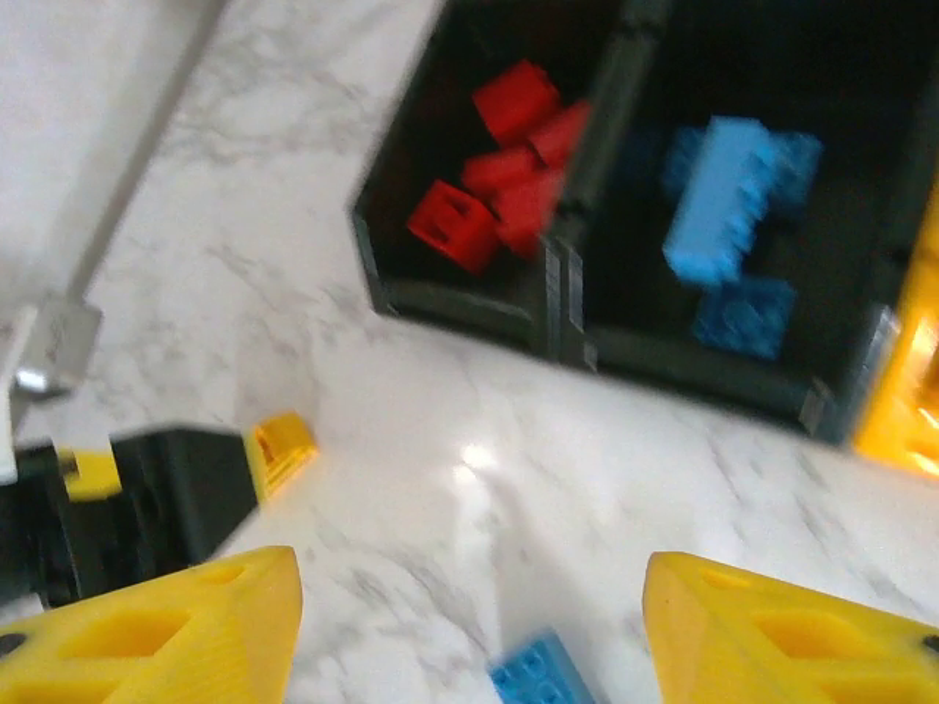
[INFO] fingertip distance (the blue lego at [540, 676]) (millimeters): 184
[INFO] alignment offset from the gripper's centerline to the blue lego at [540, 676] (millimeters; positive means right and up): 29, -154
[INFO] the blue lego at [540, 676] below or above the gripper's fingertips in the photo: below
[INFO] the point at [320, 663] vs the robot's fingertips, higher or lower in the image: lower
